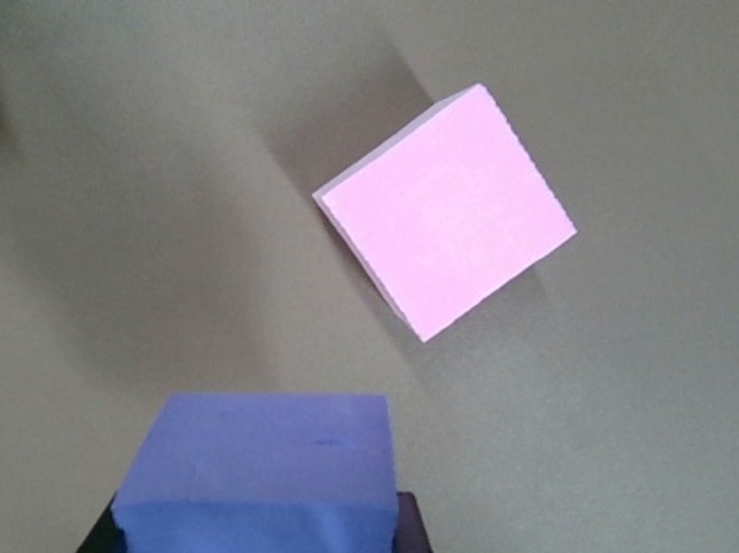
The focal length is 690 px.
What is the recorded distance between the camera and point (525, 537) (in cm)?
31.1

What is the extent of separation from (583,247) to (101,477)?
0.227 metres

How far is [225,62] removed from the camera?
0.268 meters

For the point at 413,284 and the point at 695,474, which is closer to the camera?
the point at 413,284

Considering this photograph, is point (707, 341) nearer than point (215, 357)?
No

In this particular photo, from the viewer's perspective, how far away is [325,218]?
0.922 ft

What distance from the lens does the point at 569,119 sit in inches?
11.38

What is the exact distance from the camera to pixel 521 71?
284 millimetres

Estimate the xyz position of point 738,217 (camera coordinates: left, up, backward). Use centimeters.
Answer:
(-15.4, 2.5, -30.3)

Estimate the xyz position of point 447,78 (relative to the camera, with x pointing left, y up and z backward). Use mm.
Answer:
(-31, 79, -281)

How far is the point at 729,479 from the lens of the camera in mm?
319

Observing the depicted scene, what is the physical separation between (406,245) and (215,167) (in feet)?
0.306

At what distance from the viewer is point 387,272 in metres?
0.227

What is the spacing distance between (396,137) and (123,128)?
108 millimetres

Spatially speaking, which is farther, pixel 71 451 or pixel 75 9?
pixel 71 451

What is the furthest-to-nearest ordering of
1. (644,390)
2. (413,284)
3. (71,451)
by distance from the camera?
(644,390) > (71,451) > (413,284)

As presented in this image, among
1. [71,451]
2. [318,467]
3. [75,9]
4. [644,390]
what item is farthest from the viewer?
[644,390]

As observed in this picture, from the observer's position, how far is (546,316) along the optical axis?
0.299 meters

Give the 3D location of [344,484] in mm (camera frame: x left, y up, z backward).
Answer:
(5, -43, -140)

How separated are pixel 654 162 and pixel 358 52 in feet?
0.428

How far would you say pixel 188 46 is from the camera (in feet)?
0.872

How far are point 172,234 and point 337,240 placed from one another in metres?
0.067

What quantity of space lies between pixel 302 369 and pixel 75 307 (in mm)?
97
